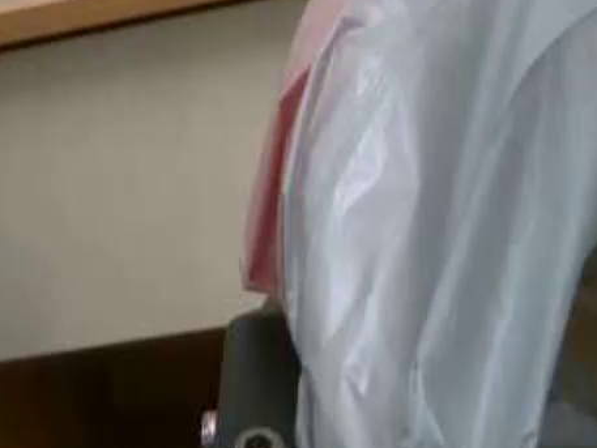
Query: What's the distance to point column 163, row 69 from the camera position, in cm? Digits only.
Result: 35.1
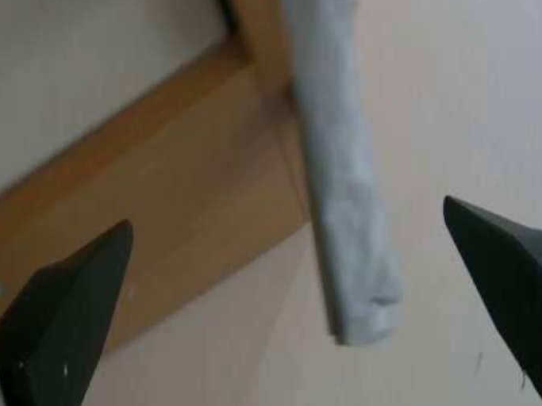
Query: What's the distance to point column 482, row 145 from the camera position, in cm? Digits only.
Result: 43.0
